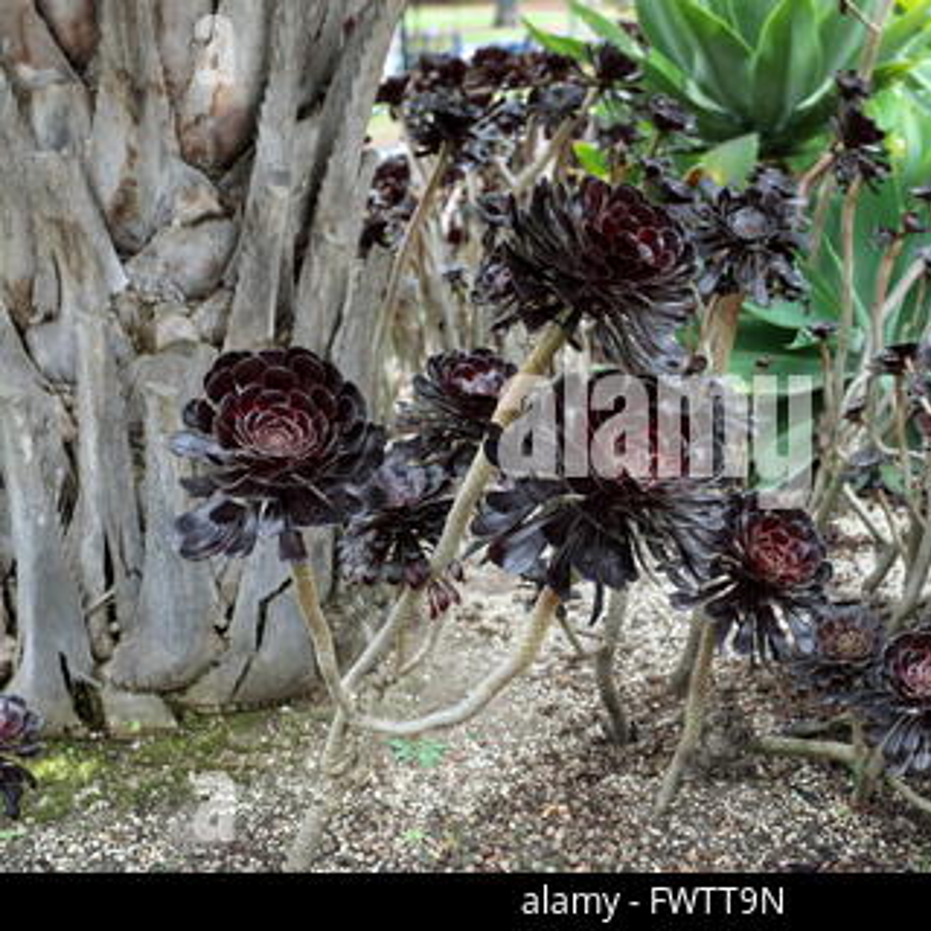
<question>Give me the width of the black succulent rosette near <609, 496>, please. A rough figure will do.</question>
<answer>Approx. 18 centimetres</answer>
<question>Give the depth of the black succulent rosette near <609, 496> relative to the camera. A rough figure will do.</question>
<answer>Approx. 161 centimetres</answer>
